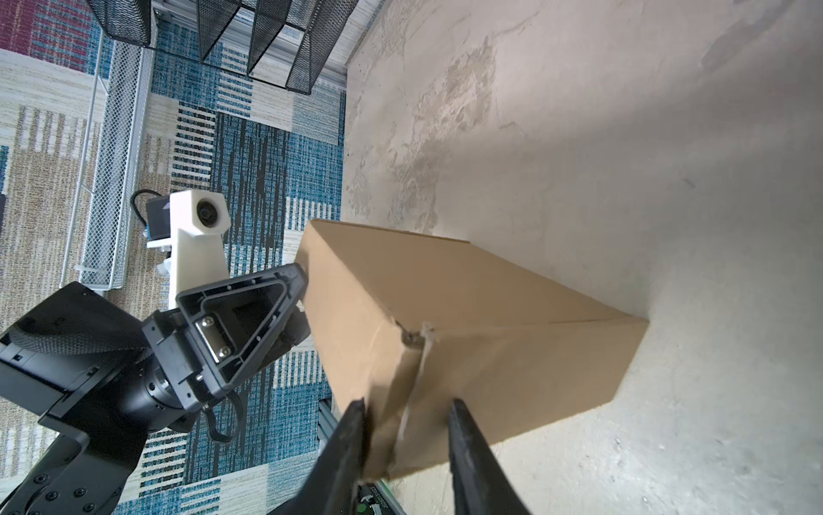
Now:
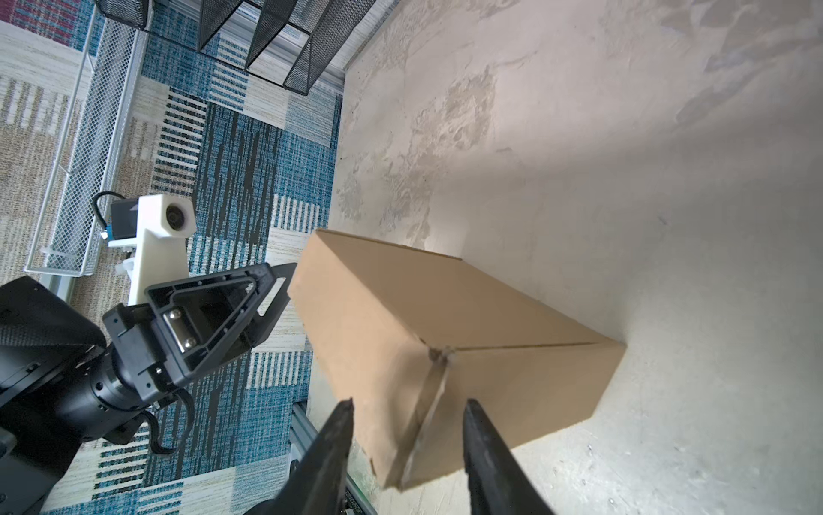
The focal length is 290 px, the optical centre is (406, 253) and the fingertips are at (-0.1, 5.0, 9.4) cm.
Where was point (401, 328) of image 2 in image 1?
[380, 311]
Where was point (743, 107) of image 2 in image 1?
[784, 38]
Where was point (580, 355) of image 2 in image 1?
[588, 332]
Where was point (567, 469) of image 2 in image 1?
[594, 464]
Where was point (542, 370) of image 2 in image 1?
[542, 350]
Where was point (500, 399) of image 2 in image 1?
[496, 383]
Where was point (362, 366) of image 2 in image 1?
[350, 353]
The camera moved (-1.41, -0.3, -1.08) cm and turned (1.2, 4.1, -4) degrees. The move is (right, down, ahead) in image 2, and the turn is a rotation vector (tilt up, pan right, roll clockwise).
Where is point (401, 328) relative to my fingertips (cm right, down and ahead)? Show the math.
Same point in image 1: (380, 311)
Lens distortion: small
With the camera's turn undone = (380, 311) rotated by (-1.2, -4.1, 4) degrees = (354, 315)
Parallax in x = 354 − 401 = -47 px
Pixels from centre = 354 − 406 = -52 px
Depth = (focal length × move right − pixels from centre × move ahead) / parallax = (290 × (-1.41) − (-52) × (-1.08)) / (-47) = (-408.9 − 56.16) / (-47) = -465.06 / (-47) = 9.9 cm
Right of the camera ≈ -0.2 cm
Down from the camera ≈ 2.4 cm
Offset = (right, down, depth) − fingertips = (-0.2, 2.4, 9.9) − (-0.1, 5.0, 9.4) = (-0.1, -2.6, 0.5) cm
Between the fingers? no
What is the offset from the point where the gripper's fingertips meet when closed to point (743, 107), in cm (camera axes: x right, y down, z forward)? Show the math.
Same point in image 1: (784, 38)
Lens distortion: small, but non-square pixels can throw off triangulation
Estimated depth ≈ 14.9 cm
Right of the camera ≈ 17.4 cm
Down from the camera ≈ -7.1 cm
Offset = (right, down, depth) − fingertips = (17.4, -7.1, 14.9) − (-0.1, 5.0, 9.4) = (17.5, -12.1, 5.5) cm
Between the fingers? no
